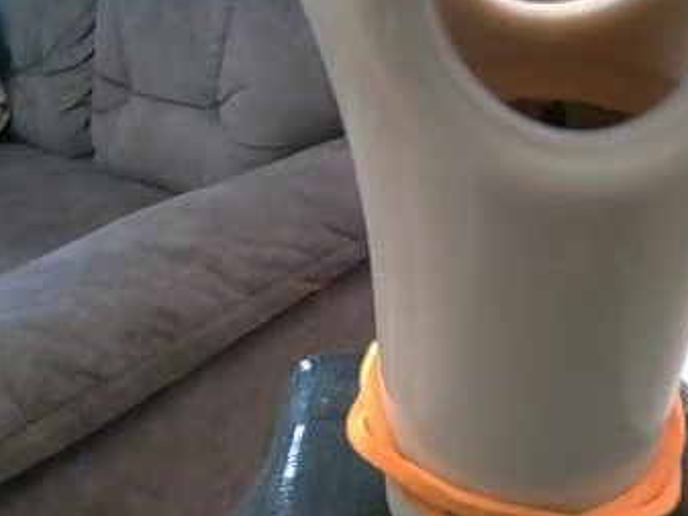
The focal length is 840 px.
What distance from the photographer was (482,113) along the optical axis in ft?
0.24

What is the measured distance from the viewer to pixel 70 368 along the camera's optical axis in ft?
2.08

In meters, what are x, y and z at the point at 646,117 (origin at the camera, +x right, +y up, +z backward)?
(0.027, 0.013, -0.074)

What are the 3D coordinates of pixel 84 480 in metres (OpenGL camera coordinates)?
(-0.198, -0.172, -0.648)

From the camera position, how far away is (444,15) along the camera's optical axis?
7.5cm

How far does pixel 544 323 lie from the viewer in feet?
0.26

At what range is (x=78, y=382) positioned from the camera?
631 millimetres

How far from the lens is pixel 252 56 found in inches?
41.39

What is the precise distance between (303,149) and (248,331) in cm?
32.7

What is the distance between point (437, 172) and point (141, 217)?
78.7 cm

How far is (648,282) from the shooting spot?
3.13 inches

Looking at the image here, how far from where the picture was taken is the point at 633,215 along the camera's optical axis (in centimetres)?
7.4

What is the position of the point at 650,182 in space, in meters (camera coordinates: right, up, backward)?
(0.027, 0.007, -0.073)

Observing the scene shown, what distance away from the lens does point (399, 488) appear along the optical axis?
0.207 feet
